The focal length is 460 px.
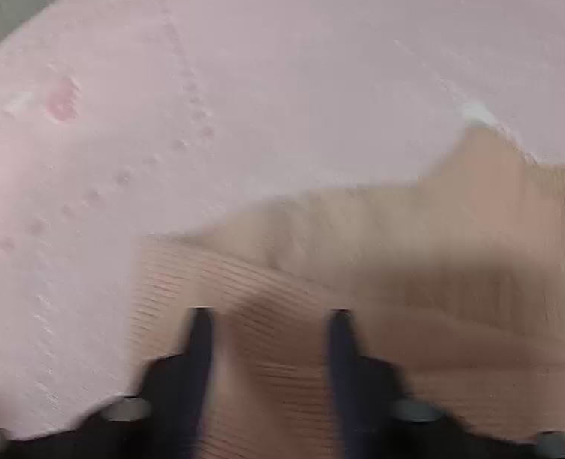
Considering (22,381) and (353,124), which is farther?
(353,124)

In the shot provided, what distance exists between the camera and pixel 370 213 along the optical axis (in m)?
0.232

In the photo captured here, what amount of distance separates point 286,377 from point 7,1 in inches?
61.81

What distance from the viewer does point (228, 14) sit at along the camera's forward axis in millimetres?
456

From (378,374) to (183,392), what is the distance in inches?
1.54

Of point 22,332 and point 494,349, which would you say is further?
point 22,332

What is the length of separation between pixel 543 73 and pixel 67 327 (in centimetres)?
37.7

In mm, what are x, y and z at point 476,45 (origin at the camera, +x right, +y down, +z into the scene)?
(166, -154, 347)

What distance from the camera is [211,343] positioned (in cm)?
10.6

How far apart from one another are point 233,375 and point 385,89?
9.29 inches

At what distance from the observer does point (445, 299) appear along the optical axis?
0.194 meters

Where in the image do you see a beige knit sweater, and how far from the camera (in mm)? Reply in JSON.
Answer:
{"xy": [524, 371], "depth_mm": 165}

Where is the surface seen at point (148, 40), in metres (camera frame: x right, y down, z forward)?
(-0.141, -0.199, 0.445)

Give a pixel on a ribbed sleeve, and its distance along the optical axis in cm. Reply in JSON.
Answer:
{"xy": [262, 416], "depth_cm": 16.0}

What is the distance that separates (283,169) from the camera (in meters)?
0.278

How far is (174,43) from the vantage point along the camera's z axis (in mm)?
426

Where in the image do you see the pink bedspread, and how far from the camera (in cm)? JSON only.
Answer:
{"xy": [337, 34], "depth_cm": 38.6}

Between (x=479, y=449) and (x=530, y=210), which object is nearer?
(x=479, y=449)

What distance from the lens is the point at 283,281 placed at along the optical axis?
19.8 centimetres

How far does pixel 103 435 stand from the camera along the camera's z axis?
0.069 m
